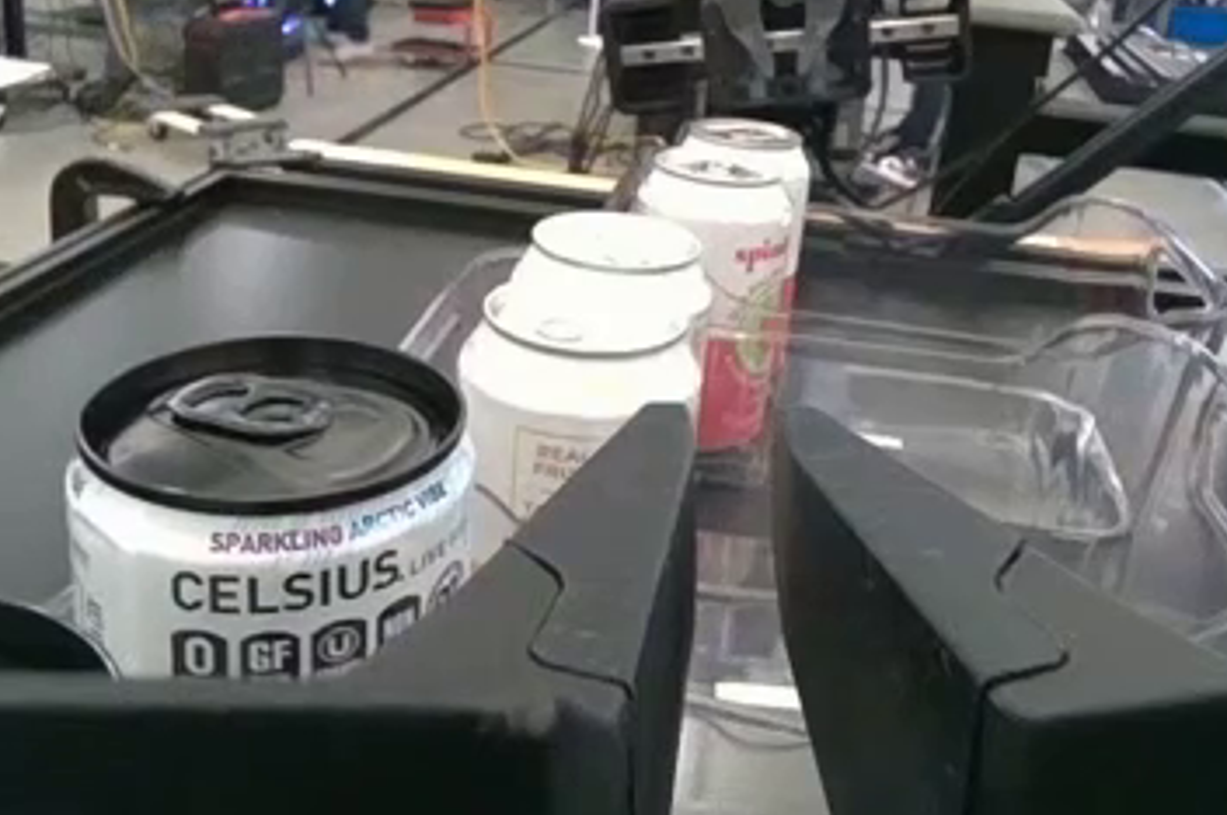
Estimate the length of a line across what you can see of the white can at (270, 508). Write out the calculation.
True size ~ 5.3 cm
Edge pixels: (67, 508), (465, 508)
Size in pixels = 465 - 67 = 398 px
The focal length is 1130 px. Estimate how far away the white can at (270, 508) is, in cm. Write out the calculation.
Depth = focal length * true size / size in pixels = 1130 * 5.3 / 398 = 15.0 cm
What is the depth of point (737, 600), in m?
0.41
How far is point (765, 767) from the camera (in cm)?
33.7
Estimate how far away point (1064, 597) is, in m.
0.07
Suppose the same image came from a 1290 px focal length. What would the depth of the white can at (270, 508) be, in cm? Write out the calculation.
Depth = focal length * true size / size in pixels = 1290 * 5.3 / 398 = 17.2 cm
